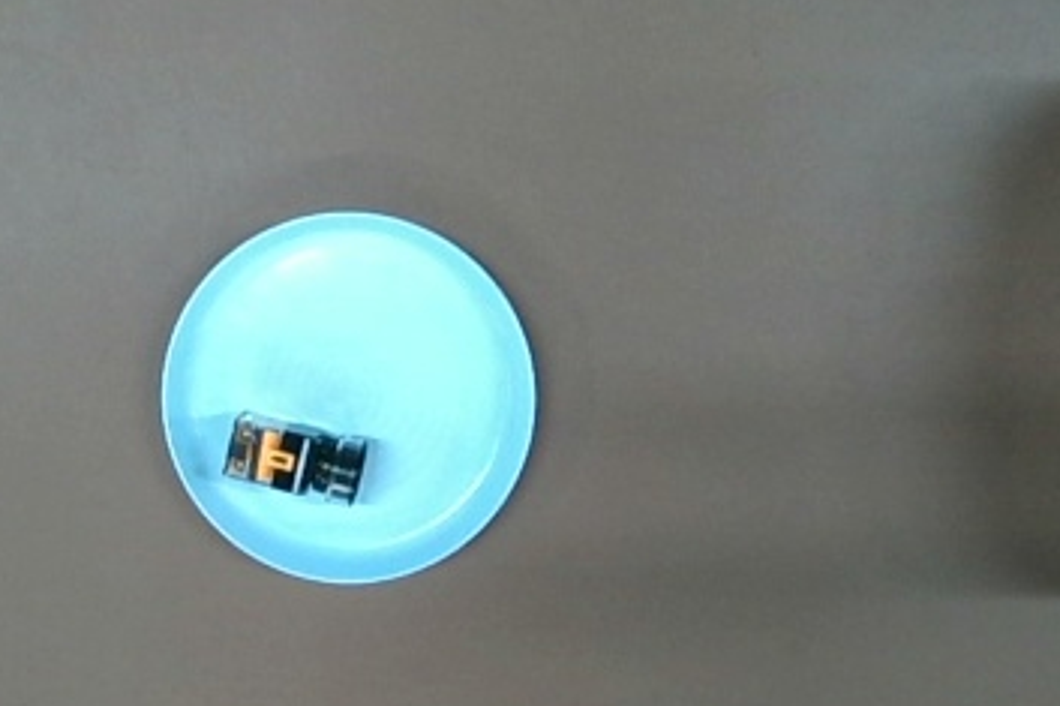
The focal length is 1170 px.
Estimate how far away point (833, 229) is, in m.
0.58
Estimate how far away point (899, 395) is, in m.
0.59
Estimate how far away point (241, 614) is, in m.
0.62
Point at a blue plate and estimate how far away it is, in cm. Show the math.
Position in the image: (346, 319)
Edge pixels: (163, 398), (536, 398)
Size in the image = 536 - 163 = 373 px
Real size ≈ 18.6 cm
Distance = focal length × real size / size in the image = 1170 × 18.6 / 373 = 58.3 cm
